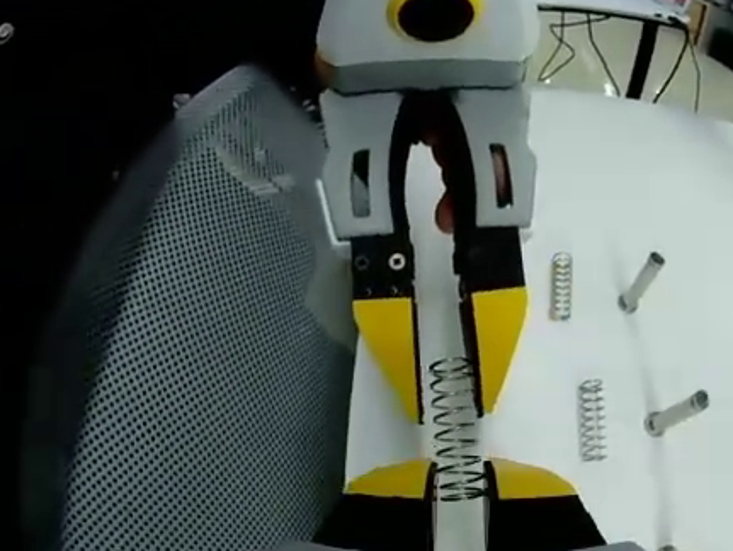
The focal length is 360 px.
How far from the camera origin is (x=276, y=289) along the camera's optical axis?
0.24 m

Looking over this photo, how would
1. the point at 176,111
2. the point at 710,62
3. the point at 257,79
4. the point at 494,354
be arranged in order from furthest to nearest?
the point at 710,62 > the point at 257,79 > the point at 176,111 > the point at 494,354

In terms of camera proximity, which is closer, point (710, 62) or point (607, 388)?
point (607, 388)

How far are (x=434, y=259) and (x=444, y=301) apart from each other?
40mm

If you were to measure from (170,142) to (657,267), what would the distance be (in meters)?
0.30

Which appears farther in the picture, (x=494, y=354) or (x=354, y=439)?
(x=354, y=439)

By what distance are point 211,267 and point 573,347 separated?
0.771ft

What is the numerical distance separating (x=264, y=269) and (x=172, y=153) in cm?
9.6

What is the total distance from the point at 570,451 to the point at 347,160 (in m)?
0.20

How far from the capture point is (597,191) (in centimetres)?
28.7

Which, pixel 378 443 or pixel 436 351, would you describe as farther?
pixel 436 351

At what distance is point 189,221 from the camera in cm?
19.2

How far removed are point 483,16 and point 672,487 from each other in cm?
26.4

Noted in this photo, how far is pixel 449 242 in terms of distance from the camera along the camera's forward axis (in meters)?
0.28

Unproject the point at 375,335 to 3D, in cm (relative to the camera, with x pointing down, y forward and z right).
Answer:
(2.1, 12.6, 0.3)

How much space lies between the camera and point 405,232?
13.2 centimetres

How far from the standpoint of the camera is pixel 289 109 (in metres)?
0.26

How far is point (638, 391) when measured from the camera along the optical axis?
0.579 feet

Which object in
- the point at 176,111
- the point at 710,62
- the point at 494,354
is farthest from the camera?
the point at 710,62

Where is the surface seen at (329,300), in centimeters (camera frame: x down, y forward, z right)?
(1.9, 27.8, -2.9)

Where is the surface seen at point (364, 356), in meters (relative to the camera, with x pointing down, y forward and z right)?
(0.055, 0.245, -0.002)

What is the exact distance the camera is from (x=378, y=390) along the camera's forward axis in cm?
22.7

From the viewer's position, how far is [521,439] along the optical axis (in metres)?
0.18
